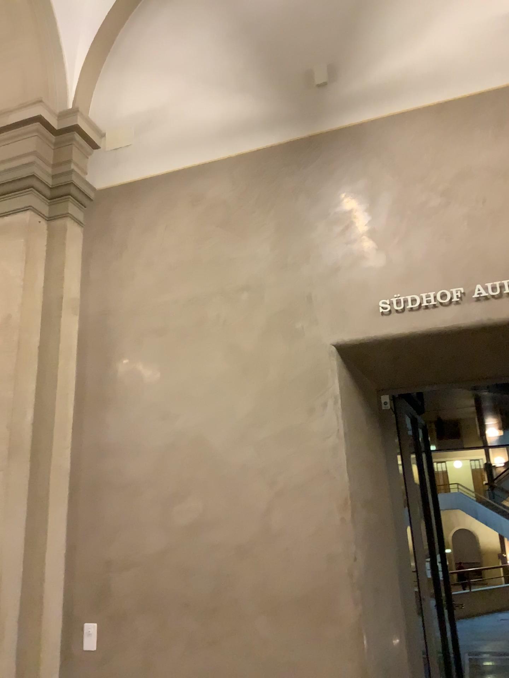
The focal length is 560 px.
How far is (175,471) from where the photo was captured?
3.46m

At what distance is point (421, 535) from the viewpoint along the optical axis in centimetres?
399

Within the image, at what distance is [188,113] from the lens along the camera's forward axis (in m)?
4.25

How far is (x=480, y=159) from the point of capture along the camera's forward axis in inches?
133

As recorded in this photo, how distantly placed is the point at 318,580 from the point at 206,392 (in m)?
1.26

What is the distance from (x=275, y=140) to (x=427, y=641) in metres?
3.54

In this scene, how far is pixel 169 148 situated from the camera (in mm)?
4211

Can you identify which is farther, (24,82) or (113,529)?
(24,82)

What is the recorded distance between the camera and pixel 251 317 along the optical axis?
3590mm

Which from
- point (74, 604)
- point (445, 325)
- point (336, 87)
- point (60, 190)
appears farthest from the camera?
point (60, 190)

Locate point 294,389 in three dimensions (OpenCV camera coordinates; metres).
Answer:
(0.24, 0.34, 3.37)

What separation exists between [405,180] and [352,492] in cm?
192

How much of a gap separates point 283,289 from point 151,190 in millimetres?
1362

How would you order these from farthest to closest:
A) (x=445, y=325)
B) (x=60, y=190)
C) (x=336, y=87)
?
1. (x=60, y=190)
2. (x=336, y=87)
3. (x=445, y=325)

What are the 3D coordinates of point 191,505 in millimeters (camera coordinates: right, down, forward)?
(-373, 1039, 3367)

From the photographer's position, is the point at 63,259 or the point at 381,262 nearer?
the point at 381,262

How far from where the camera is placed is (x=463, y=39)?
144 inches

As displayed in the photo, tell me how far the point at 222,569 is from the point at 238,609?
222 mm

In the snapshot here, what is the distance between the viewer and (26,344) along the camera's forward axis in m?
3.73

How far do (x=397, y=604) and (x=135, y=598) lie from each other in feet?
5.09

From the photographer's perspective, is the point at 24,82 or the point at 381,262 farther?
the point at 24,82

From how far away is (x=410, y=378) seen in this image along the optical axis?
12.1 ft

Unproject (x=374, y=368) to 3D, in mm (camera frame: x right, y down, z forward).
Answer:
(759, 229, 3562)
